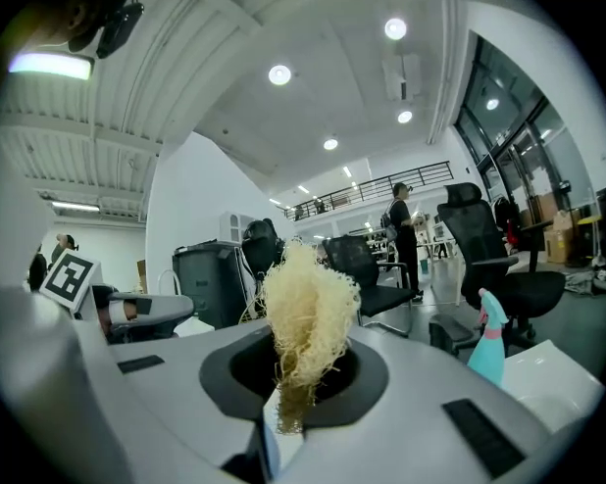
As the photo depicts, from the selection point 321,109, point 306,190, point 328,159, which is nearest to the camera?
point 321,109

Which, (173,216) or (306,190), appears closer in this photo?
(173,216)

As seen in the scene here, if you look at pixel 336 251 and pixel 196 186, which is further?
pixel 196 186

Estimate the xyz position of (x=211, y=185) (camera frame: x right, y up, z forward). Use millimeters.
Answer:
(-1709, 1063, 2413)

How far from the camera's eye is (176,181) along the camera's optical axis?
1.238 m

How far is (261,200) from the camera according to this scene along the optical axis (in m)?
3.710

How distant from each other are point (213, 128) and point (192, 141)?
2796 mm

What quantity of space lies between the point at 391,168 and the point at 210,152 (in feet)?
18.434

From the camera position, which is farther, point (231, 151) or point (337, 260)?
point (231, 151)

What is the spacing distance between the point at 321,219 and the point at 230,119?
4864mm

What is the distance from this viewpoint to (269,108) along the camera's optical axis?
3567mm

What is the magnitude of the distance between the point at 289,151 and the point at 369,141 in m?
3.096

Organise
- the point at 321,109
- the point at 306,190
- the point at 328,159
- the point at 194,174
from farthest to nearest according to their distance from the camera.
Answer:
the point at 306,190
the point at 328,159
the point at 321,109
the point at 194,174

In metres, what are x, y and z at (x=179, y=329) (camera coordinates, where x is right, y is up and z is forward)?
(-0.638, -0.455, 0.563)

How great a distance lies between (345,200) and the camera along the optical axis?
18.741 ft

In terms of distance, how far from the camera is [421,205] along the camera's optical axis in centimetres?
428.4

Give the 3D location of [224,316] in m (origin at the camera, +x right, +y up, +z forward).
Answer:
(-0.630, -0.599, 1.021)

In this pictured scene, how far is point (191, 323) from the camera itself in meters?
0.641

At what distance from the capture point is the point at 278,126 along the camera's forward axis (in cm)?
429.0

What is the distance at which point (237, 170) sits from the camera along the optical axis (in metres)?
3.114

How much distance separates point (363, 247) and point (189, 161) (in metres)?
2.996

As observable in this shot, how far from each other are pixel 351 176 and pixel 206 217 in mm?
5430

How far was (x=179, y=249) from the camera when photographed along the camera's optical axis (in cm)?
105.3
